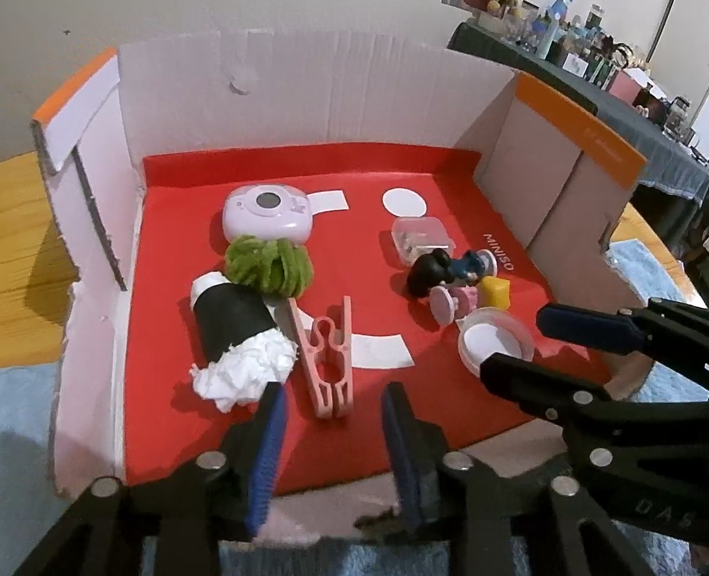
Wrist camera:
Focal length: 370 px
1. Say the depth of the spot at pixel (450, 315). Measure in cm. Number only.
17.7
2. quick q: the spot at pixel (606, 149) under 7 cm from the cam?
no
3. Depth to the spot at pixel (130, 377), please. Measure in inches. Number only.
5.4
